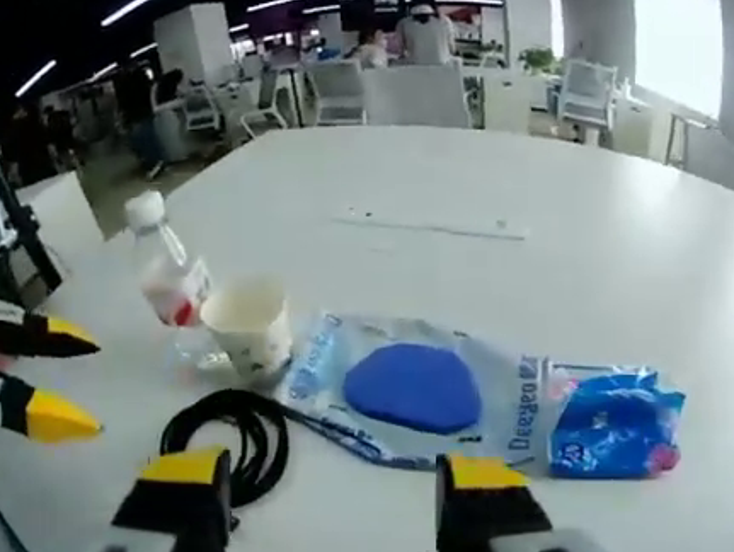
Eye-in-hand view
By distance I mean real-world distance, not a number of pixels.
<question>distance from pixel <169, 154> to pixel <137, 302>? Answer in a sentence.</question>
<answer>The distance from pixel <169, 154> to pixel <137, 302> is 399.7 cm.</answer>
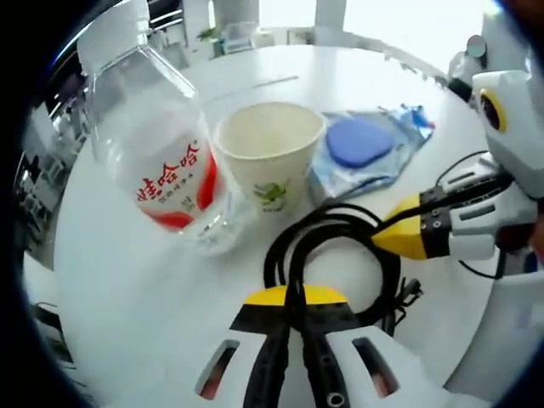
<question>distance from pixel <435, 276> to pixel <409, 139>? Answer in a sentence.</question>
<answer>The distance from pixel <435, 276> to pixel <409, 139> is 20.1 cm.</answer>
